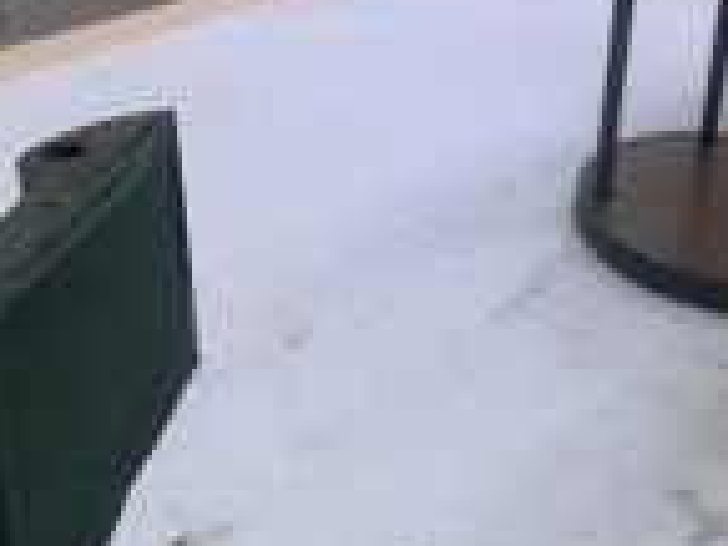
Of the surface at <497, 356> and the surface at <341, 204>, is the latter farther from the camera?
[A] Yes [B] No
[A] Yes
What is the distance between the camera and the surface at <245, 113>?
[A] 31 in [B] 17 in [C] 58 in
[B] 17 in
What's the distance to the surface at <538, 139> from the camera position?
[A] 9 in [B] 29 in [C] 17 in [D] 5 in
[C] 17 in
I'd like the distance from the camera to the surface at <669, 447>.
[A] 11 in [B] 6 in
[A] 11 in
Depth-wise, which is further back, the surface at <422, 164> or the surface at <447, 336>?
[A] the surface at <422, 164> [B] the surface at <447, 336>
[A] the surface at <422, 164>
